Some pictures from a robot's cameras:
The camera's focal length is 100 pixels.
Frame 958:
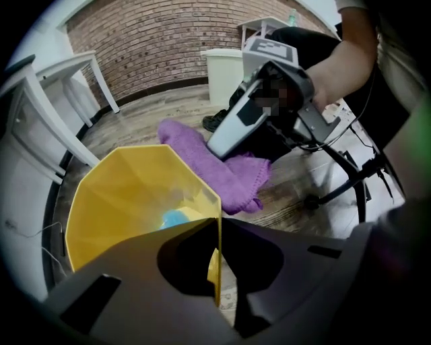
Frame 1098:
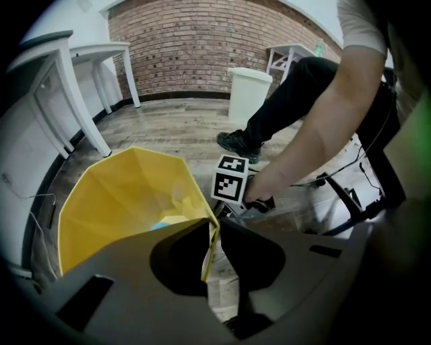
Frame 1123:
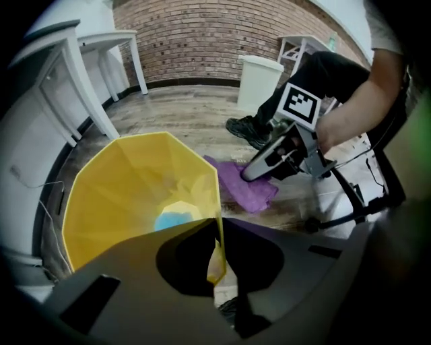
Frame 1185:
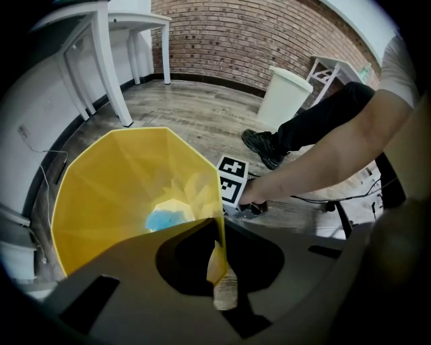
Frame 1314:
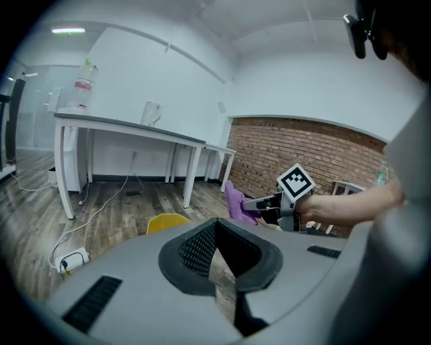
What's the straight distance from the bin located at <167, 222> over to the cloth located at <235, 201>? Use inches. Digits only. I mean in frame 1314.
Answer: 17.0
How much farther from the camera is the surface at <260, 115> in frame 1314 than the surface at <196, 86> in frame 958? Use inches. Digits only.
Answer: 18.0
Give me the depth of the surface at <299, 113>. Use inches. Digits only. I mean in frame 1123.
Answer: 4.6
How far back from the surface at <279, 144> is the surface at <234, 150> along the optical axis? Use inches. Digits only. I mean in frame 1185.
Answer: 4.2
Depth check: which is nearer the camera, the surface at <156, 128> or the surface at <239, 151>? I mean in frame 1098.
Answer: surface at <239, 151>
